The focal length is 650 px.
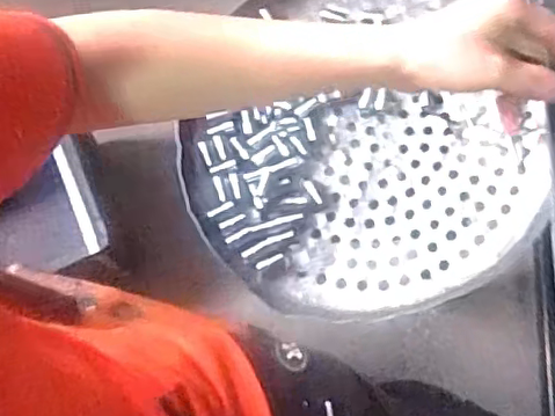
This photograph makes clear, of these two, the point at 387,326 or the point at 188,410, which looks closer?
the point at 188,410

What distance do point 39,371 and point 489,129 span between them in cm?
47.4

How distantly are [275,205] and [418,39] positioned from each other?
0.318m

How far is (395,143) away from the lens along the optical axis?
66.8 centimetres

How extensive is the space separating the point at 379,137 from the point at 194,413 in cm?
31.8

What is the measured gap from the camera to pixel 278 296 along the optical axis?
63.5 centimetres

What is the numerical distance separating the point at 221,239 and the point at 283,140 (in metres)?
0.116

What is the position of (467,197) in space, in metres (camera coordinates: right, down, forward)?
(0.187, -0.011, 0.623)

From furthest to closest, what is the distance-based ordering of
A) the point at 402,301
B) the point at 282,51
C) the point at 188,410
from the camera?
the point at 402,301, the point at 188,410, the point at 282,51

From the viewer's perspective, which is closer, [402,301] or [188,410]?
[188,410]

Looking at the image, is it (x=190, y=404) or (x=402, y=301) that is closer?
(x=190, y=404)

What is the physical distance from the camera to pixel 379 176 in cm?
66.0

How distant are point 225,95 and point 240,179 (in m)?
0.265

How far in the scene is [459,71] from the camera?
1.215 ft

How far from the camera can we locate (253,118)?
0.681m

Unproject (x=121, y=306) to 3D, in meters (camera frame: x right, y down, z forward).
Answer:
(-0.145, 0.089, 0.679)

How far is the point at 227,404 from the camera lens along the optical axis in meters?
0.515

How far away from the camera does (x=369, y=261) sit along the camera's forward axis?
0.635 meters

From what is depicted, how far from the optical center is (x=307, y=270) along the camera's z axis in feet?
2.106

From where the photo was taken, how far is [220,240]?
0.654 metres

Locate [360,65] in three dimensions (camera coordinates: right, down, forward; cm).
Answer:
(5.1, -8.7, 38.5)

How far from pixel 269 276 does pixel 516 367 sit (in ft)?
1.543

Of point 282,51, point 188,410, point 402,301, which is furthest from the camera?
point 402,301
